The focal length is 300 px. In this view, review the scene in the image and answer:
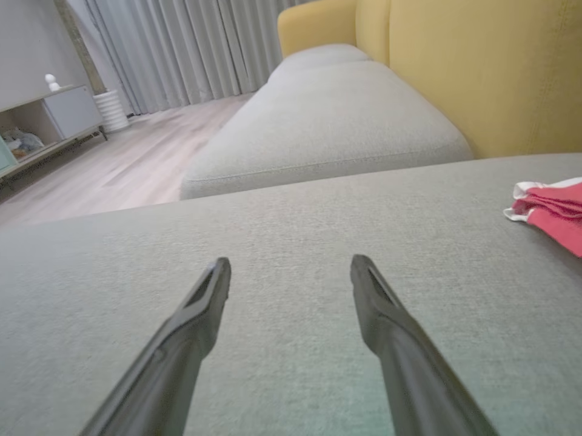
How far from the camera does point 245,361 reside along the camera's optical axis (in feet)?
0.540

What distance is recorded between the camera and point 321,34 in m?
2.430

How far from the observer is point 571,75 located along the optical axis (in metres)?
0.399

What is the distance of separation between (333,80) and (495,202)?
0.843 m

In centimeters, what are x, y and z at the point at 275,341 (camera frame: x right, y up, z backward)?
(-0.9, -7.3, -17.2)

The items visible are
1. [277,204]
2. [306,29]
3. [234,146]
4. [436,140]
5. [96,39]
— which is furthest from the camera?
[96,39]

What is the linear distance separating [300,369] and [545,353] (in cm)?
12.4

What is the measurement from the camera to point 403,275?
0.660 ft

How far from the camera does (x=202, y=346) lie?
0.246 feet

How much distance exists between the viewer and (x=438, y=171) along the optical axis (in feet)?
1.143

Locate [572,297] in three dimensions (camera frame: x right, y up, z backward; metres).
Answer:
(0.163, -0.045, -0.166)

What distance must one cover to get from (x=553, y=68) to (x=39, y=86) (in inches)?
133.15

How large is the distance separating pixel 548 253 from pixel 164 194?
145.2 centimetres

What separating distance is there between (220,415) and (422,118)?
0.595 metres

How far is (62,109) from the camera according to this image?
2322 mm

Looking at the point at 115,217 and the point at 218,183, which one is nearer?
the point at 115,217

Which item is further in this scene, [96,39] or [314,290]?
[96,39]

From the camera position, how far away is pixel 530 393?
0.128 m

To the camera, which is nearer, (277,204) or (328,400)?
(328,400)

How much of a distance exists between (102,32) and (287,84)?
333.5 cm

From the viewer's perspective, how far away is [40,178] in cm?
212.8

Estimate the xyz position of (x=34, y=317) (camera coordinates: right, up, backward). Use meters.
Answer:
(-0.210, -0.081, -0.230)

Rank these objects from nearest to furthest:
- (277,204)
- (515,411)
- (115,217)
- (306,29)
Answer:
(515,411)
(277,204)
(115,217)
(306,29)
